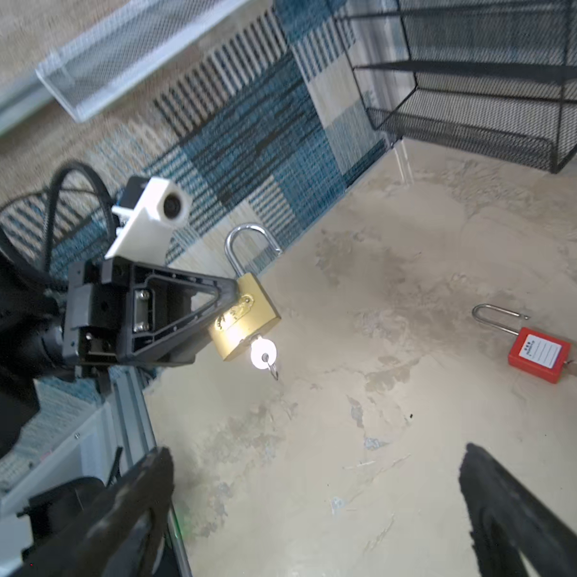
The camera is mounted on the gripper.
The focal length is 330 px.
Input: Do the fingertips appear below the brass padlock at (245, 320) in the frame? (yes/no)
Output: yes
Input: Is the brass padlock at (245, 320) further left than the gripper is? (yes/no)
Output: yes
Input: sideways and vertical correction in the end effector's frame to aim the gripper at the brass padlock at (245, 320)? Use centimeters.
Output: 4.6 to the left; 3.2 down
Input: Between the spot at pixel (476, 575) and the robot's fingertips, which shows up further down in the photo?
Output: the spot at pixel (476, 575)
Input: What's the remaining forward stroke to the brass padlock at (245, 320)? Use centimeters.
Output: 12.6
